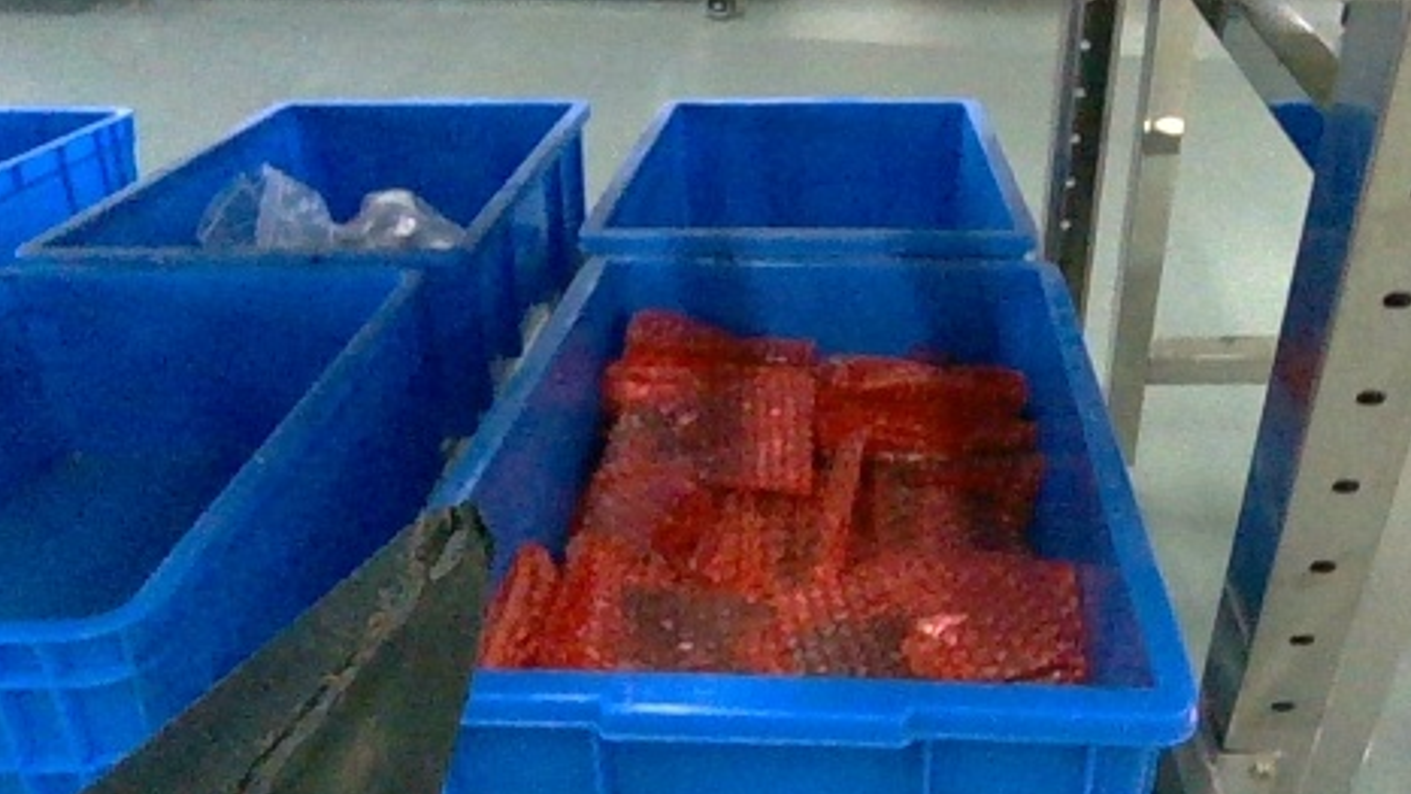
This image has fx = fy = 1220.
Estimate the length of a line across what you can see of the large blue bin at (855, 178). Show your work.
Actual size ≈ 34.1 cm
Endpoints: (616, 177), (1013, 180)
Size in the image = √((1013 − 616)² + (180 − 177)²) = 397 px
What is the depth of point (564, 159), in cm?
122.0
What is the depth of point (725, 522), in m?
0.713
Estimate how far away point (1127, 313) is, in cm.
120.3
